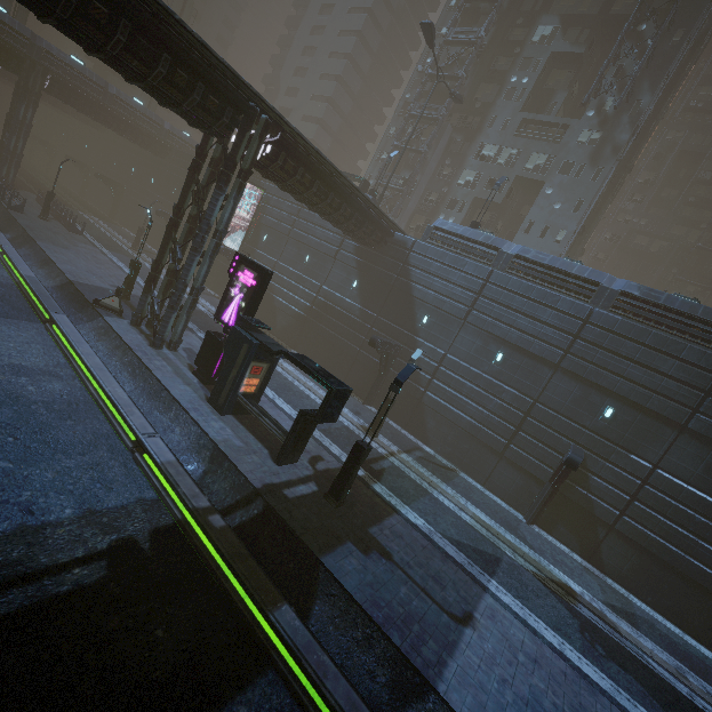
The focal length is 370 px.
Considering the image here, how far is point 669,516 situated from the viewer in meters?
17.4

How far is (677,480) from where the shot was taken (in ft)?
57.3

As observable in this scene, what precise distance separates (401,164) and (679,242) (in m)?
37.6

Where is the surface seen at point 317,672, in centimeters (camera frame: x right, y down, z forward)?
(-82, 669, 771)

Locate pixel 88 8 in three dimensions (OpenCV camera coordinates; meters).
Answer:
(-7.90, -10.26, 10.75)

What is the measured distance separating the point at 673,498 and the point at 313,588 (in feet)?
59.2

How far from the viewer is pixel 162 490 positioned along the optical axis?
10993mm

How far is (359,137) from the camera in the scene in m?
59.8

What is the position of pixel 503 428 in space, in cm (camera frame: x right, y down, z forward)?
(869, 425, 2164)

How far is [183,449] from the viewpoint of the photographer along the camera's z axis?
13030 mm

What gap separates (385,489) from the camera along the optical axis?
52.0 feet

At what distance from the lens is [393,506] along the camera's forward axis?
14815 millimetres

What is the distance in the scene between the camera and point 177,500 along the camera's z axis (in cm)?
1089

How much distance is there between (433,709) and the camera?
8110mm

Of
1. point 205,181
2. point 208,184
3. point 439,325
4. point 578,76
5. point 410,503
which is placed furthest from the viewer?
point 578,76

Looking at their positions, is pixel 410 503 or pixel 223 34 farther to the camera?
pixel 223 34

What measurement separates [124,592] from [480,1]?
55.1 meters

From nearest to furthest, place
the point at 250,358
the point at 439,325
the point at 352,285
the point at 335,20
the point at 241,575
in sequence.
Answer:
the point at 241,575, the point at 250,358, the point at 439,325, the point at 352,285, the point at 335,20

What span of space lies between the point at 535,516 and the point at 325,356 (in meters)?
17.7

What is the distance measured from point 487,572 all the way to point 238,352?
41.8 feet

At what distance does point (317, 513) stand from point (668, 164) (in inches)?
2622

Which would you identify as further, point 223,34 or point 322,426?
point 223,34
